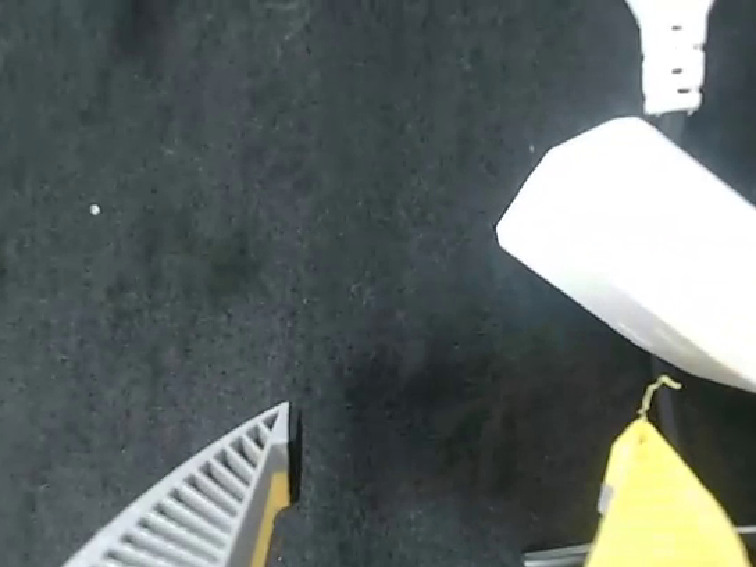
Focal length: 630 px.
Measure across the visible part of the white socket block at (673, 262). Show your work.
Real size: about 3.2 cm
Endpoints: (622, 334), (729, 186)
Apparent size = sqrt((729 - 622)^2 + (334 - 186)^2) = 183 px
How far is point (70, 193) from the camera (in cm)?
14.6
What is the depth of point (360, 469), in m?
0.138
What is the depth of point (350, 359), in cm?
13.7
